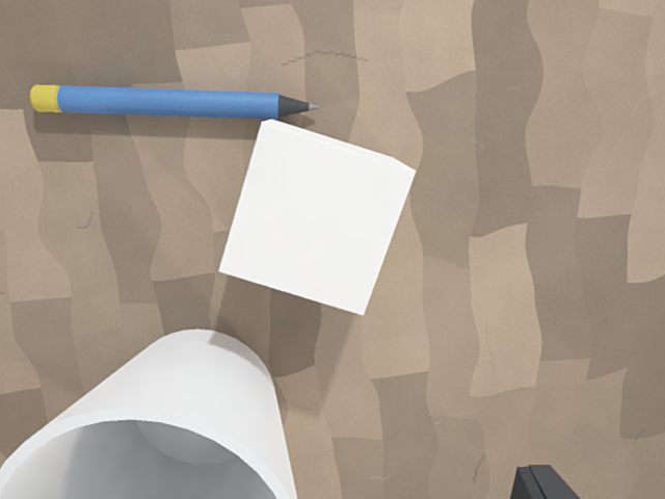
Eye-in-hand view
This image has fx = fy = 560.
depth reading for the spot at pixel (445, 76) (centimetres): 18.8
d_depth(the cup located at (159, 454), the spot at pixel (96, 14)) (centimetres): 3.3
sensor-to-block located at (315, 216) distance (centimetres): 15.4
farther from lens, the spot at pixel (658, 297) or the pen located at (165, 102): spot at pixel (658, 297)
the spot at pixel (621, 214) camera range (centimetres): 20.2
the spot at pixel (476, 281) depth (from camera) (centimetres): 20.6
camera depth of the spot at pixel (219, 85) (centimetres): 18.6
